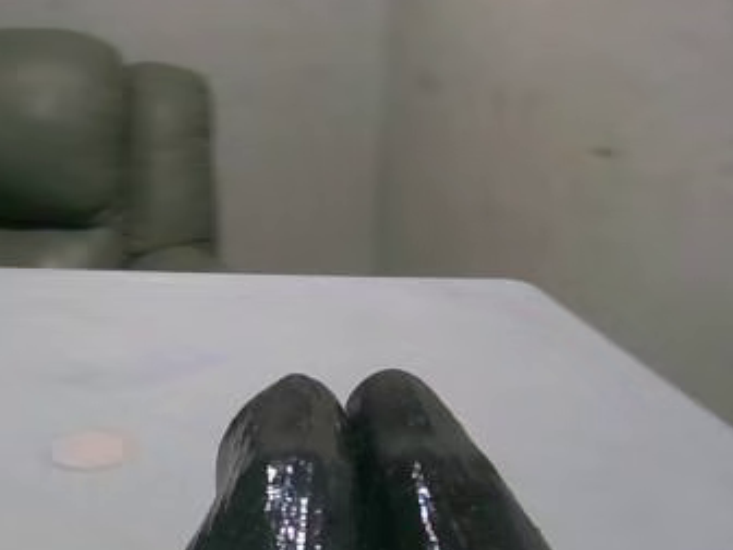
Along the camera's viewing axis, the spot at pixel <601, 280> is 94.1 centimetres out.
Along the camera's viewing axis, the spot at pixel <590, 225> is 96.3 centimetres out.
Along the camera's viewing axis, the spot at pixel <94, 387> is 53.7 centimetres out.
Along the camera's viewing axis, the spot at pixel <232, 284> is 85.5 centimetres out.
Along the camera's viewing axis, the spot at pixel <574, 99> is 100.1 centimetres out.
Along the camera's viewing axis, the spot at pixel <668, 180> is 86.1 centimetres out.
